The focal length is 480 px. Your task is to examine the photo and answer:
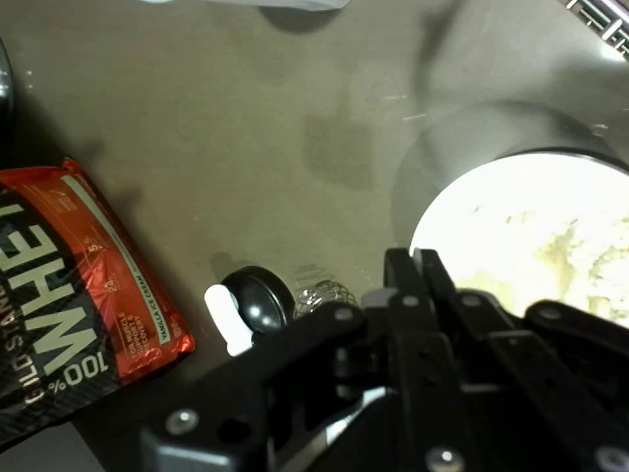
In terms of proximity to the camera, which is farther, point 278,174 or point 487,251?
point 278,174

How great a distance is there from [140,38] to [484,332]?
501 mm

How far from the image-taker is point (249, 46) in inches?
17.02

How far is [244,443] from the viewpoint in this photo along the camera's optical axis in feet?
0.285

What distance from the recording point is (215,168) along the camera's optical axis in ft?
1.624

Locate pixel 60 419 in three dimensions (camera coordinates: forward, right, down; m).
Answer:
(0.487, -0.253, 0.183)

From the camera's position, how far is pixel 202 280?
55.4 cm

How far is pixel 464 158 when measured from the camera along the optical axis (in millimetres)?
359

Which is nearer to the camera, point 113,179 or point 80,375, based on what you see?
point 80,375

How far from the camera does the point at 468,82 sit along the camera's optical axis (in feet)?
1.125

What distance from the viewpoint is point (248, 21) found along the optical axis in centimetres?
42.6

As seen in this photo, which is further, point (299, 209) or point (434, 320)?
point (299, 209)

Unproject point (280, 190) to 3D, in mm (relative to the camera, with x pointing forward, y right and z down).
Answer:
(459, -32, -43)

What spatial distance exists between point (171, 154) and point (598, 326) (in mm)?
481

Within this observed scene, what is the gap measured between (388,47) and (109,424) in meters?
0.717

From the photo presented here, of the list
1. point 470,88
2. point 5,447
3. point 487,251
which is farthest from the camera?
point 5,447

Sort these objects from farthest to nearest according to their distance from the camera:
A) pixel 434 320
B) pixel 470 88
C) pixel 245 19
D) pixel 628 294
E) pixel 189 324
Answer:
1. pixel 189 324
2. pixel 245 19
3. pixel 470 88
4. pixel 628 294
5. pixel 434 320

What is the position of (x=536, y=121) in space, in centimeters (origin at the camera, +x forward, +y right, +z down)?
(32.7, 15.3, -7.9)

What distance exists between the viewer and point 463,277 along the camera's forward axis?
314mm

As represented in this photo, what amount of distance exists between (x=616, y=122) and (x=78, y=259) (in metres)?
0.509

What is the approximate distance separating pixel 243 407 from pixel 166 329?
1.669 ft

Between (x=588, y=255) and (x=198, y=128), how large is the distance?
1.222ft

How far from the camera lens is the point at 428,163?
37.5 cm
